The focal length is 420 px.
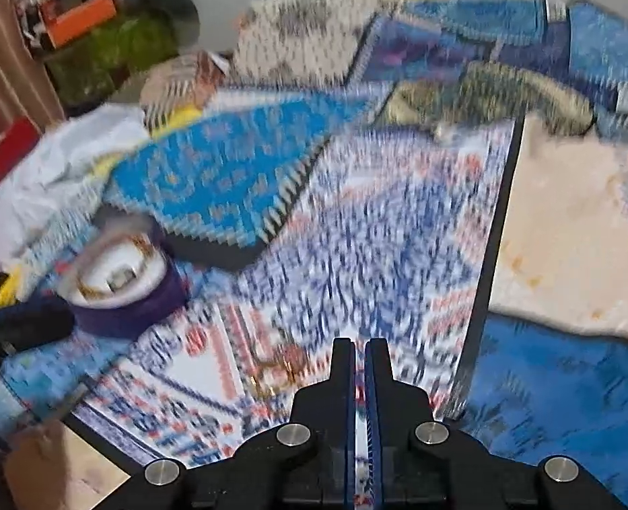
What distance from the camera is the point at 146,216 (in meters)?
0.306

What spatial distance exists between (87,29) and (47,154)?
797mm

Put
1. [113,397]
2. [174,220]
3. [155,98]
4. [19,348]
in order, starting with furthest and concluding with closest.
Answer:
[155,98] → [174,220] → [113,397] → [19,348]

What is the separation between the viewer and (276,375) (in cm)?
18.7

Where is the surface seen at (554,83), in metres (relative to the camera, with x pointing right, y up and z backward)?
(0.288, 0.210, -0.412)

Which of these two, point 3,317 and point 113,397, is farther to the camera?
point 113,397

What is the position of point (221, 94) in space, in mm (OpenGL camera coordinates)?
(-157, 265, -647)

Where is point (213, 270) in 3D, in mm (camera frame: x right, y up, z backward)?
(-73, -11, -297)

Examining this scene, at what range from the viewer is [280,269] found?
0.225 meters

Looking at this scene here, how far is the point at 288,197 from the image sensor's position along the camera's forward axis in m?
0.327

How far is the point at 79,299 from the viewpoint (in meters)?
0.268

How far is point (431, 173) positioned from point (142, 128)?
0.879 m

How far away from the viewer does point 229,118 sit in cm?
43.7

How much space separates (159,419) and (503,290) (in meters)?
0.179

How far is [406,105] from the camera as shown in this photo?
431 millimetres

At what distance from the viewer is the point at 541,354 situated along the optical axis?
162mm

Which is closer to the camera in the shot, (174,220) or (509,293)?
(509,293)

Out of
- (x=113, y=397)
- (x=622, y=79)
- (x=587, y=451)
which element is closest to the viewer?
(x=587, y=451)

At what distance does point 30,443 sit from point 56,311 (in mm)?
91

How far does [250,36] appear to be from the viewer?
0.641 meters

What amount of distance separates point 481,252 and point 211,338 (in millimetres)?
153

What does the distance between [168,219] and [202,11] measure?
63.43 inches

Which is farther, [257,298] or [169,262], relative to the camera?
[169,262]
